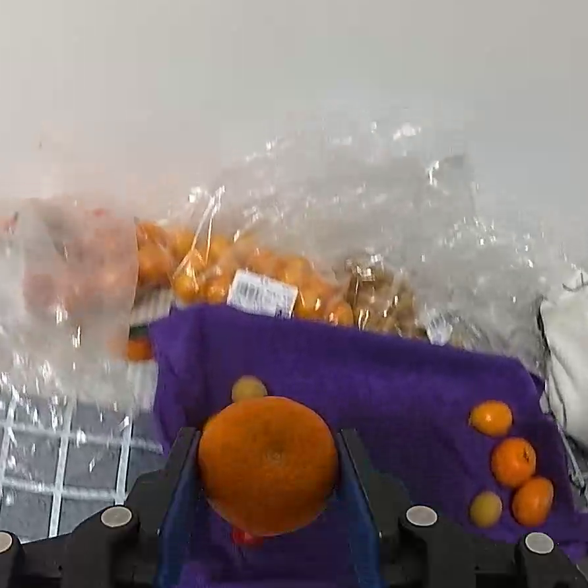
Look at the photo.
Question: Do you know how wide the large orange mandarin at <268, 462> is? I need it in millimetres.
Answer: 36mm

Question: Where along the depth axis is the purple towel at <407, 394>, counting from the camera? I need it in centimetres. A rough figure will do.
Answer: 34cm

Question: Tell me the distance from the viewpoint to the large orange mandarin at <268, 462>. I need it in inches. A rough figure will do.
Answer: 4in

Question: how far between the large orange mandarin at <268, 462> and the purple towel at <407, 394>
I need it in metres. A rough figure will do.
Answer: 0.27m

